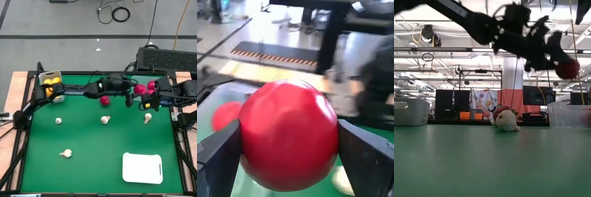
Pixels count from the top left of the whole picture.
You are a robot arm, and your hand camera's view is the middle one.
From this vantage point, how far off is the round red fruit at [287, 134]? -> 8 cm
